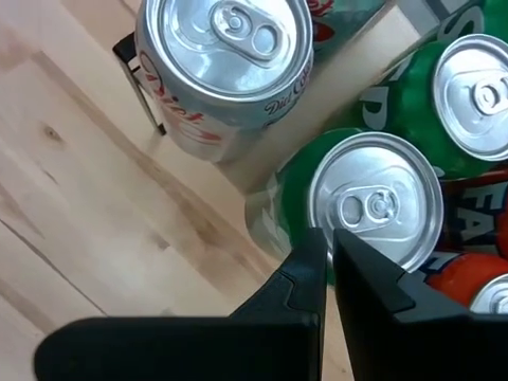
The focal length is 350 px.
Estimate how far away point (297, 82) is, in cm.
12.5
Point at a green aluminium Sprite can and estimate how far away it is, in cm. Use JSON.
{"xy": [452, 102], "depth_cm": 13.9}
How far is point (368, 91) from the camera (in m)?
0.18
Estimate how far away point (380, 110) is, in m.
0.16
